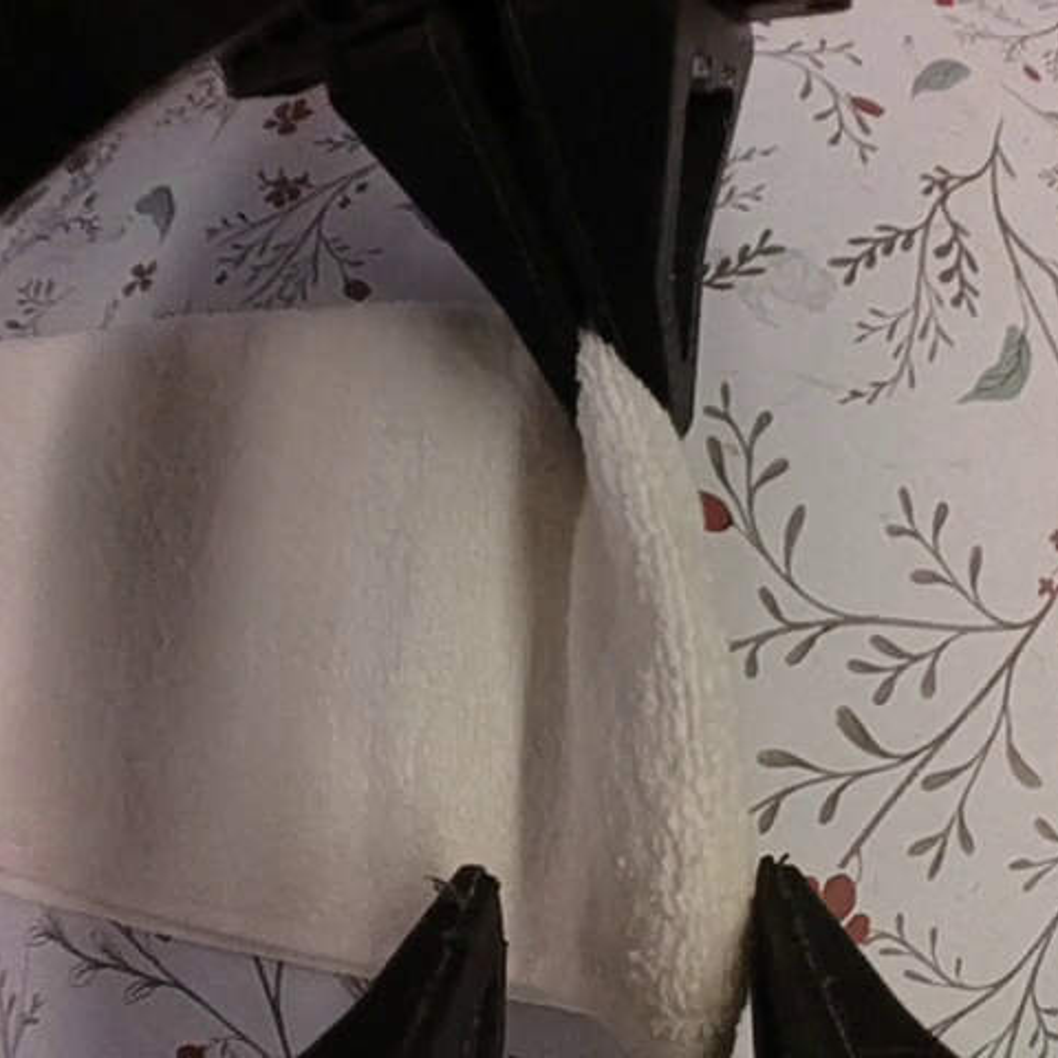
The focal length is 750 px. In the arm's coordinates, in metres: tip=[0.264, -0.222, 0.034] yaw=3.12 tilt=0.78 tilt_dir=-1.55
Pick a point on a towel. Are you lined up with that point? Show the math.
Towel: pixel (307, 627)
Spot straight below the gripper: (628, 898)
Gap right in the image: about -0.063 m
Gap up in the image: about 0.043 m
Image right, in the arm's axes = (cos(yaw), sin(yaw)) = (cos(3.12), sin(3.12)) = (-1.000, 0.022)
Image up, in the arm's axes = (-sin(yaw), cos(yaw)) = (-0.022, -1.000)
Move = gap right * image right + gap up * image up = -0.063 * (-1.000, 0.022) + 0.043 * (-0.022, -1.000) = (0.062, -0.044) m
Target = tip + move = (0.264, -0.222) + (0.062, -0.044) = (0.326, -0.266) m
Distance to move = sqrt(0.062^2 + (-0.044)^2) = 0.076 m
Lined up (within 0.02 m)? 0.076 >= 0.02, so no
